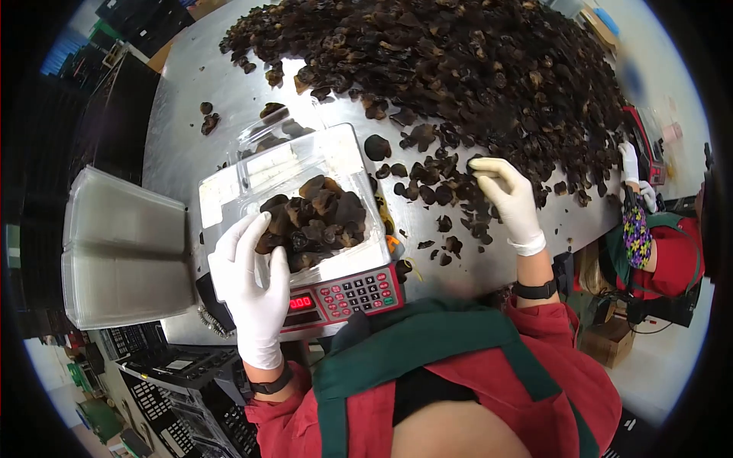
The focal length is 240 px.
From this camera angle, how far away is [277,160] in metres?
0.336

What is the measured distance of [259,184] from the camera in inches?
13.02

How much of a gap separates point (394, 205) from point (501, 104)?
322 millimetres

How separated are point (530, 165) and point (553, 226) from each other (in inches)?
6.02

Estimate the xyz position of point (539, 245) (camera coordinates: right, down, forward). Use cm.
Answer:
(24.9, 3.0, 26.1)

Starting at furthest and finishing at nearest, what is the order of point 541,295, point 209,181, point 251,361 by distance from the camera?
point 209,181, point 541,295, point 251,361

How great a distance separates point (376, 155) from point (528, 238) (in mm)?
305

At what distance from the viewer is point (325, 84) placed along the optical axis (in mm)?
440

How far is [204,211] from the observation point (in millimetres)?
343

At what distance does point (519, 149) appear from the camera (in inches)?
15.50

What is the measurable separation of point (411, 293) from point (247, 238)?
0.312 meters

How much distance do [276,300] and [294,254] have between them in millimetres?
75

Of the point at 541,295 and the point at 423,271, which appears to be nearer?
the point at 541,295

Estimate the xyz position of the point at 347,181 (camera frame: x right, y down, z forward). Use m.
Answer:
(-0.021, -0.060, 0.325)

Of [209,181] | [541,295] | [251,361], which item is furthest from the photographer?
[209,181]

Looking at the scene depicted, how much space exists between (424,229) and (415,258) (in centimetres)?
5.4

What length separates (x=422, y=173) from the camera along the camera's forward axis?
414mm

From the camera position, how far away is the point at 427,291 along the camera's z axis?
0.419 m

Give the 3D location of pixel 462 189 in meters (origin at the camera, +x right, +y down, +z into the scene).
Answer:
(0.190, -0.067, 0.418)

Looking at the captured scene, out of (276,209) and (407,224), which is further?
(407,224)

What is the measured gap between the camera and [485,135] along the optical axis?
0.412 metres

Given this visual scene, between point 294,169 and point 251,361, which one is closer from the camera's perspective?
point 251,361

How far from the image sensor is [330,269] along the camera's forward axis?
1.038ft
